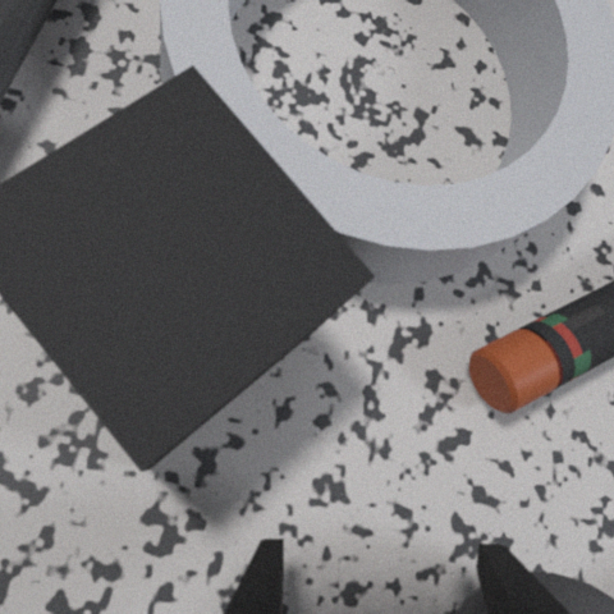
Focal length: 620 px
Prompt: How far would the fingers have to move in a straight line to touch the roll of tape at (444, 221) (millimetres)? Number only.
Response: 63

Prompt: With respect to the gripper, is the block at (160, 262) located on the left or on the right?
Response: left

Prompt: What's the approach-axis offset to the surface at (269, 484) from the fingertips (millimetres)? Number only.
Response: 24

Prompt: Along the viewing direction, how far away is the block at (160, 262) (millimetres)? Number only.
Response: 89

